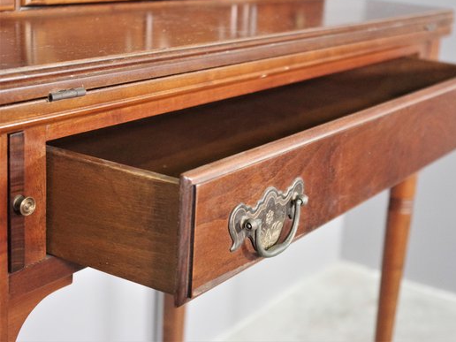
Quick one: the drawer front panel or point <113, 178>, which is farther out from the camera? drawer front panel
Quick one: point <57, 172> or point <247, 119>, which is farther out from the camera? point <247, 119>
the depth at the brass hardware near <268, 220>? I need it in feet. 4.1
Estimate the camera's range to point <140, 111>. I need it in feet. 4.1
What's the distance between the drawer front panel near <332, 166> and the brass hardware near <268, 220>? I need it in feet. 0.5
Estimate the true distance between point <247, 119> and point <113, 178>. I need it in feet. 1.4
